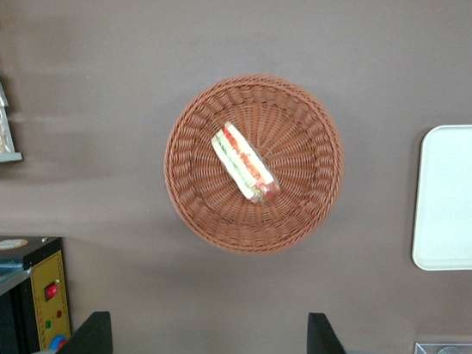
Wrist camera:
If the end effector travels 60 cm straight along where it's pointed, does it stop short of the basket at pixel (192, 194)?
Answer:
no
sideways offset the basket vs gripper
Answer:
6.5 cm left
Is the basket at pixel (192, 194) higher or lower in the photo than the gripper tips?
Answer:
higher
